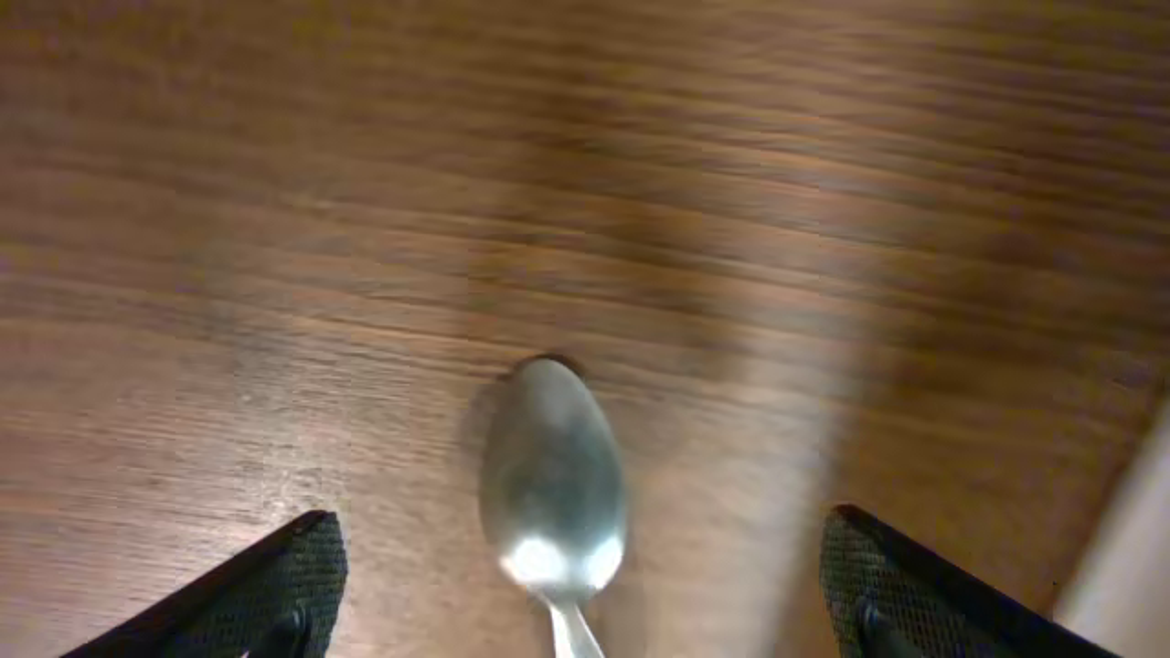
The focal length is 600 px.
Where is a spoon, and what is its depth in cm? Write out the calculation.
Pixel: (551, 481)
Opposite edges: (481, 507), (626, 507)
Size in the image = 626 - 481 = 145 px
Actual size ≈ 2.8 cm
Depth = focal length * actual size / size in the image = 600 * 2.8 / 145 = 11.6 cm
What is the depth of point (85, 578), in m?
0.136
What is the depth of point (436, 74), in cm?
9.5
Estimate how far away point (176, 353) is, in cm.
11.4
